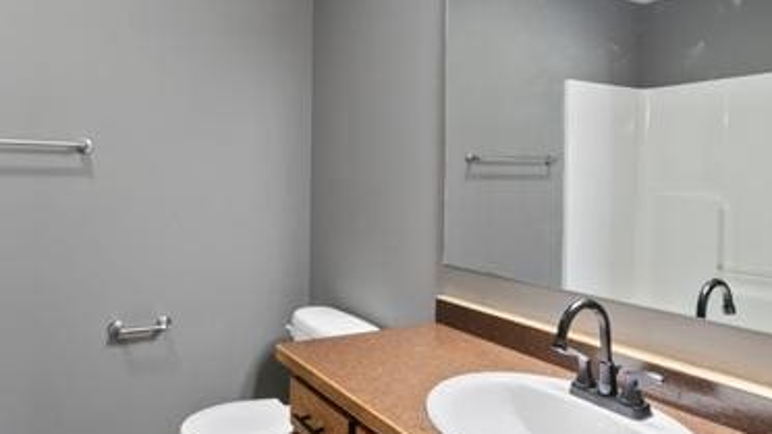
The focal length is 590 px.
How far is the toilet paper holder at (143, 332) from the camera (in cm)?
236.3
